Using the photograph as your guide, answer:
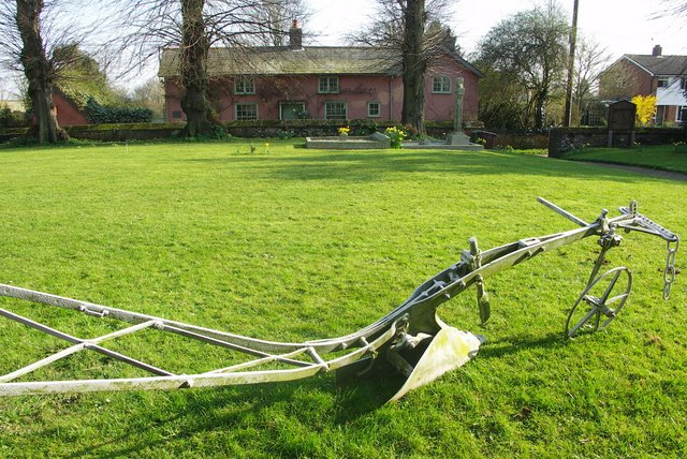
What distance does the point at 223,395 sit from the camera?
131 inches

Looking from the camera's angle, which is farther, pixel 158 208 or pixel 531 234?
pixel 158 208

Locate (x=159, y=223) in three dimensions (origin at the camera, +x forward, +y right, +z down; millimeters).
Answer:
(8078, -2770, -89)

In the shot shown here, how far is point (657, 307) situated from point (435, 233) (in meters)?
3.17

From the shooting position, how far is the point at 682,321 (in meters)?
4.41

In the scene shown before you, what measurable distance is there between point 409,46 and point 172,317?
29.5 metres

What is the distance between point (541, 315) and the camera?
14.8ft

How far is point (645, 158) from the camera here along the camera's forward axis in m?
21.6

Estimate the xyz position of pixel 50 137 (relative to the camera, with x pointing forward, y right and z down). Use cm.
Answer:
(3152, -1717, -539)

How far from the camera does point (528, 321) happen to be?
14.4ft

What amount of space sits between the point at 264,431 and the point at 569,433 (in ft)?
5.57

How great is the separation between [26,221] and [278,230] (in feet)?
13.4

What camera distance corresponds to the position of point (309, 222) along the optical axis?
813 cm

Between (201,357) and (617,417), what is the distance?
2691 mm

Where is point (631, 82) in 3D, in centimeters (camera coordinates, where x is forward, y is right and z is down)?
(5841, 3135, -1606)

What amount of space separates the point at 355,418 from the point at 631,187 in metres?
11.1

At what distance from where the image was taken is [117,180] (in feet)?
42.6

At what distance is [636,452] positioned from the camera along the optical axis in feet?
9.34

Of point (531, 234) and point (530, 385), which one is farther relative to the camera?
point (531, 234)

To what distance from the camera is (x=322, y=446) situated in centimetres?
287

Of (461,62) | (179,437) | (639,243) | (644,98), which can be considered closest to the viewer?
(179,437)

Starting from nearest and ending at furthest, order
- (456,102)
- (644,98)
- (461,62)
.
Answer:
(456,102) → (461,62) → (644,98)

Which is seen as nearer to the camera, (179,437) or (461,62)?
(179,437)
